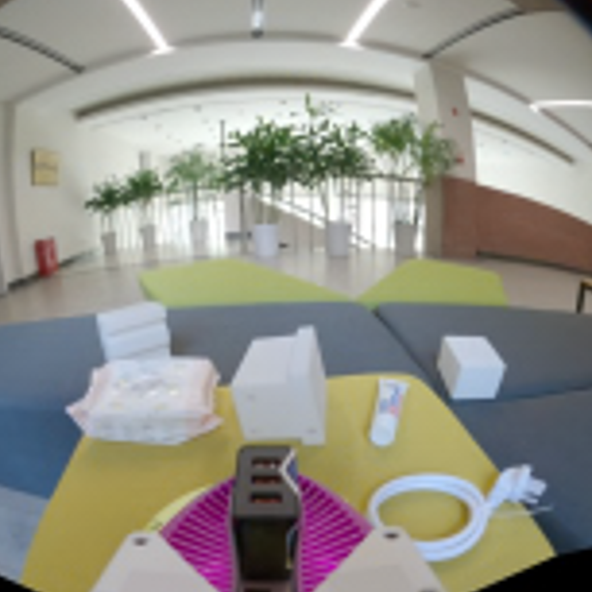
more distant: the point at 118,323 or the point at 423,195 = point at 423,195
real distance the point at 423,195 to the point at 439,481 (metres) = 5.13
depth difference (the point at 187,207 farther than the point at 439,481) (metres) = 5.43
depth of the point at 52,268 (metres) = 4.08
